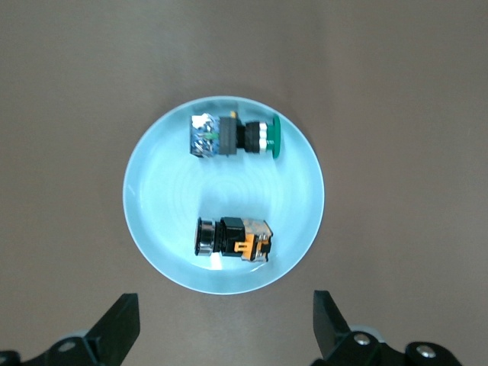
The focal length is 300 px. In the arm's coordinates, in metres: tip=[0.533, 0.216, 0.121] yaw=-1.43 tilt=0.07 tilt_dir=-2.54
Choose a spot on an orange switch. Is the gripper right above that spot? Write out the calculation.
Orange switch: pixel (232, 238)
Going straight down, the gripper lands at: (231, 242)
Error right in the picture: about 0.001 m
Error up in the picture: about 0.003 m
Picture right, in the arm's axes = (cos(yaw), sin(yaw)) = (cos(-1.43), sin(-1.43)) = (0.140, -0.990)
Picture up, in the arm's axes = (-sin(yaw), cos(yaw)) = (0.990, 0.140)
Move = error right * picture right + error up * picture up = 0.001 * (0.140, -0.990) + 0.003 * (0.990, 0.140) = (0.003, -0.001) m
New position = tip + move = (0.533, 0.216) + (0.003, -0.001) = (0.536, 0.215) m
Distance to move = sqrt(0.003^2 + (-0.001)^2) = 0.003 m
Lined up (within 0.02 m)? 0.003 < 0.02, so yes
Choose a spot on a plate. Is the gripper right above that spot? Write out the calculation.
Plate: pixel (298, 200)
Going straight down, the gripper lands at: (231, 242)
Error right in the picture: about 0.065 m
Error up in the picture: about 0.028 m
Picture right, in the arm's axes = (cos(yaw), sin(yaw)) = (cos(-1.43), sin(-1.43)) = (0.140, -0.990)
Picture up, in the arm's axes = (-sin(yaw), cos(yaw)) = (0.990, 0.140)
Move = error right * picture right + error up * picture up = 0.065 * (0.140, -0.990) + 0.028 * (0.990, 0.140) = (0.037, -0.060) m
New position = tip + move = (0.533, 0.216) + (0.037, -0.060) = (0.570, 0.156) m
Distance to move = sqrt(0.037^2 + (-0.060)^2) = 0.070 m
Lined up (within 0.02 m)? 0.070 >= 0.02, so no
